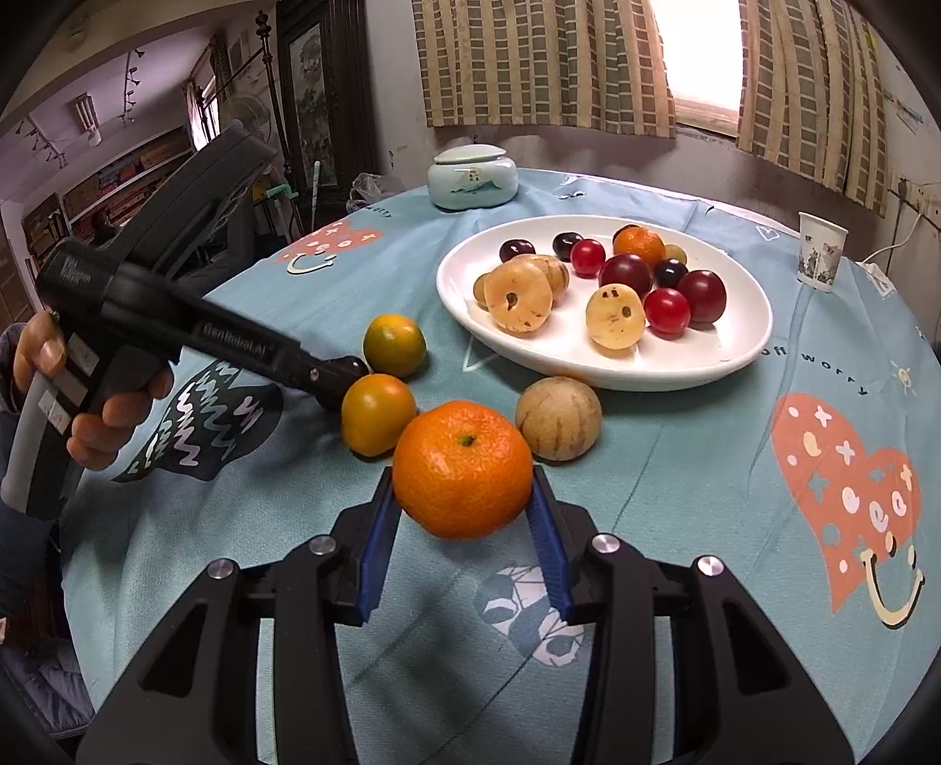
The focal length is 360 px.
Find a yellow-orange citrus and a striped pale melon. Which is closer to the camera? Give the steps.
Yellow-orange citrus: at (394, 344), depth ≈ 20.9 cm
Striped pale melon: at (558, 418), depth ≈ 15.2 cm
Comparison: 15.2 < 20.9
Answer: striped pale melon
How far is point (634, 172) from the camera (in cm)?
87.9
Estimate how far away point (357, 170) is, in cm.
139.2
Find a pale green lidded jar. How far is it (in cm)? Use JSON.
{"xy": [471, 176], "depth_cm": 43.4}
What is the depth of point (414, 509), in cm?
10.4
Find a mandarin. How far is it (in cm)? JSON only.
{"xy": [463, 468], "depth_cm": 10.1}
